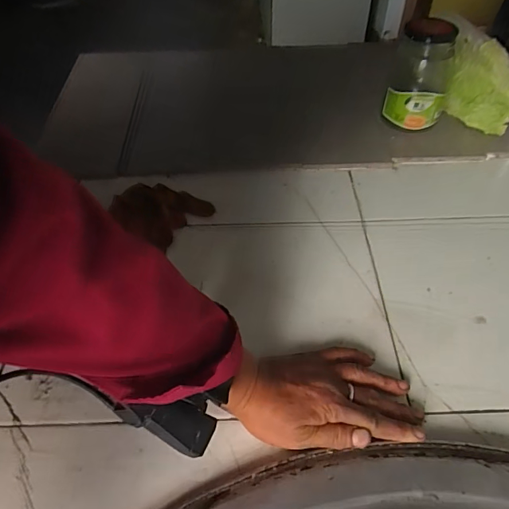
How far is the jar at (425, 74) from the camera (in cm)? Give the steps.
Endpoints: (435, 17), (407, 130)
Actual size ≈ 17.1 cm
Size in pixels = √((435 - 407)² + (130 - 17)²) = 116 px
Focal length ≈ 440 px
Depth = focal length × actual size / size in pixels = 440 × 17.1 / 116 = 64.9 cm
